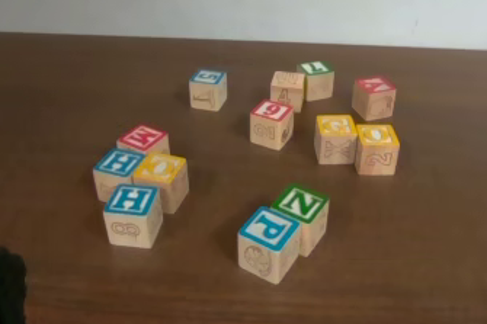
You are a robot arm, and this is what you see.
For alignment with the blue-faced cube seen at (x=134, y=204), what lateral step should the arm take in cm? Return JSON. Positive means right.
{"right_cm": -8.0}
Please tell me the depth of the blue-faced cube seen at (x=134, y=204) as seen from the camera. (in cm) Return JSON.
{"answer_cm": 31.2}
